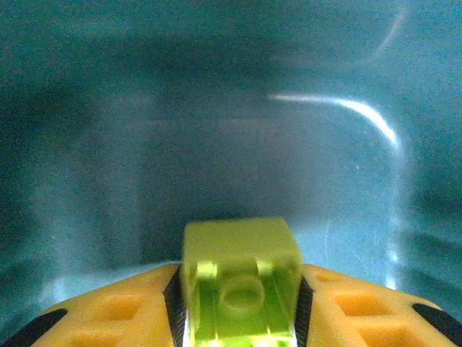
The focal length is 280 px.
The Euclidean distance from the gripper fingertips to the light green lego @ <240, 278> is 0.016 m.
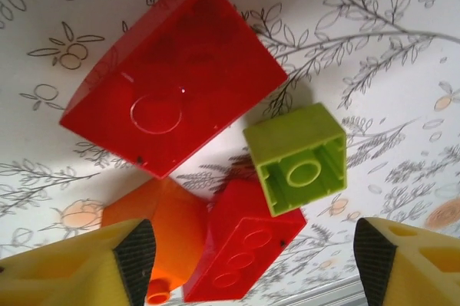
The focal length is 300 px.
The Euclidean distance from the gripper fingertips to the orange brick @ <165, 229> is 0.036 m.
